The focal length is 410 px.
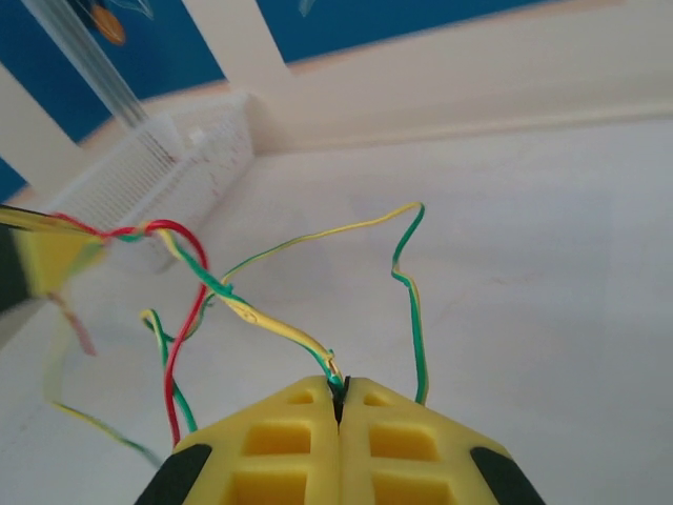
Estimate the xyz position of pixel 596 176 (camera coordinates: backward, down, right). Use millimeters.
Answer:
(-400, -75, 256)

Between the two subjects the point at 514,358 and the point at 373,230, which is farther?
the point at 373,230

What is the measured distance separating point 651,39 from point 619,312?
11.51 inches

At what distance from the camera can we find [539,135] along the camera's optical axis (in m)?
0.476

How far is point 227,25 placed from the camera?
0.594 metres

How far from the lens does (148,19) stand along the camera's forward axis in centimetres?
64.6

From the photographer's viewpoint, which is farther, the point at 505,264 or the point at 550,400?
the point at 505,264

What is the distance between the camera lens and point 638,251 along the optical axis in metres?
0.327

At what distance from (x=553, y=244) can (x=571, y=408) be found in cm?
15.0

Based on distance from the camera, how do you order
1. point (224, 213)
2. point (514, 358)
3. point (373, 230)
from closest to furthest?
point (514, 358) → point (373, 230) → point (224, 213)

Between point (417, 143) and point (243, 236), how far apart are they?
269 millimetres

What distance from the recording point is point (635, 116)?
1.481 feet

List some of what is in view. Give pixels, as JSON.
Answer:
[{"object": "yellow-green cable", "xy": [284, 332]}]

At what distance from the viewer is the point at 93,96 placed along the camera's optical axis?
0.768 metres

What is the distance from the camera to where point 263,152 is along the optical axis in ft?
2.445

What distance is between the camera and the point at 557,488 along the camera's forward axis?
0.242 m

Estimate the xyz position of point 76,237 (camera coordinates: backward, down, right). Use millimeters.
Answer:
(-220, -8, -138)

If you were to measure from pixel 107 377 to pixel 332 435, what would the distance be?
1.601 feet
